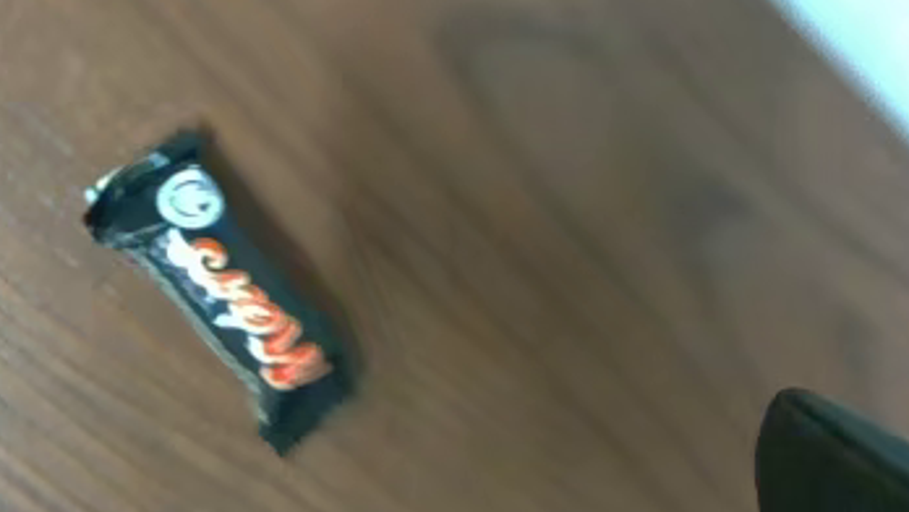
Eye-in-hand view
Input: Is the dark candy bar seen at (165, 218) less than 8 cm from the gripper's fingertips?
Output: No
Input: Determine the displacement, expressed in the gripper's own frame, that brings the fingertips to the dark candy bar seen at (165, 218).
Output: Left 4.3 cm, down 3.3 cm and forward 11.5 cm
